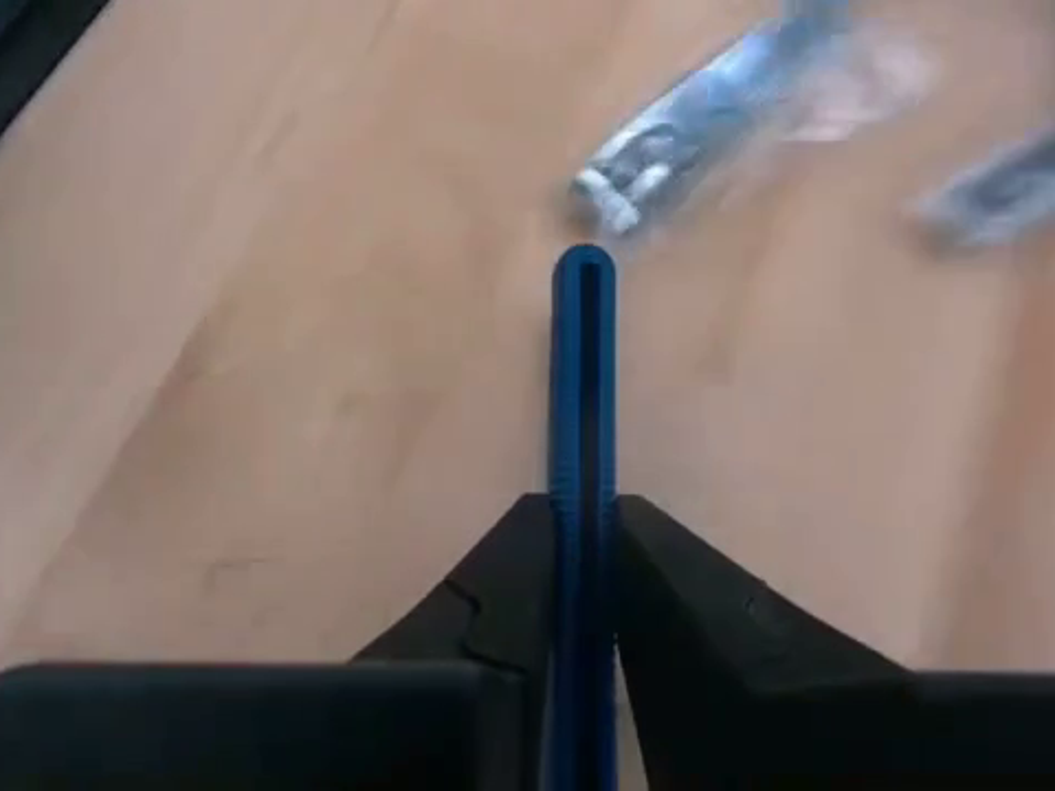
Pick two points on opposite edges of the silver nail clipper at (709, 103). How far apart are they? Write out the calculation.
Real span ≈ 1.6 cm
Edges: (687, 80), (741, 137)
Span in pixels = √((741 - 687)² + (137 - 80)²) = 79 px
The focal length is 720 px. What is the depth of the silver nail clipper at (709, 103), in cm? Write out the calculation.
Depth = focal length × real span / span in pixels = 720 × 1.6 / 79 = 14.6 cm
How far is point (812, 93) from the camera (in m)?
0.154
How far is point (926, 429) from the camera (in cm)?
13.1
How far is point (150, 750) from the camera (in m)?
0.035
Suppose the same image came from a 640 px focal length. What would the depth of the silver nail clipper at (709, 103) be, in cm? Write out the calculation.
Depth = focal length × real span / span in pixels = 640 × 1.6 / 79 = 13.0 cm
